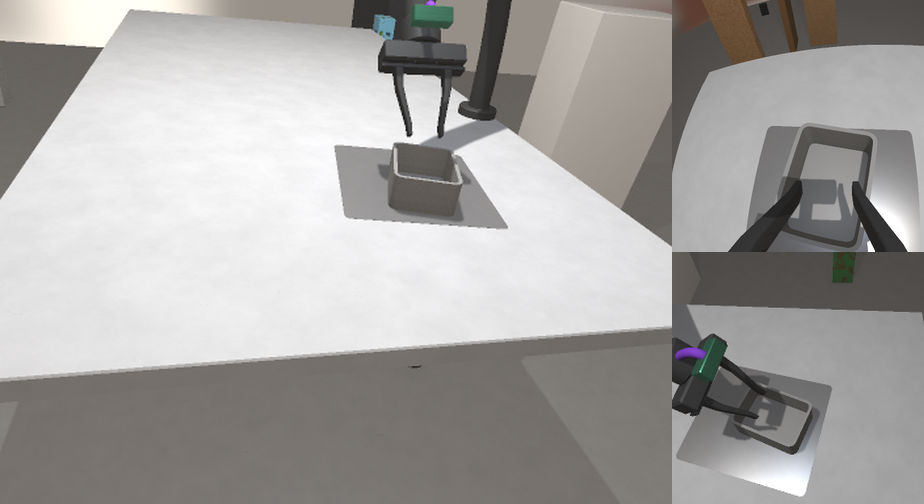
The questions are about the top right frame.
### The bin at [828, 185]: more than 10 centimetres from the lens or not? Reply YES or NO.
YES

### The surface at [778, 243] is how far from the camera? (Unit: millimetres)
200 millimetres

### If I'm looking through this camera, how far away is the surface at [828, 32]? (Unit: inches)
65.9 inches

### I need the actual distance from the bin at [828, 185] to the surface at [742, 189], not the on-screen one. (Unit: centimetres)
13.7 centimetres

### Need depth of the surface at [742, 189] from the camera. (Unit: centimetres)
25.6 centimetres

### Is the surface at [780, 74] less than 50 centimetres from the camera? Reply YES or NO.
YES

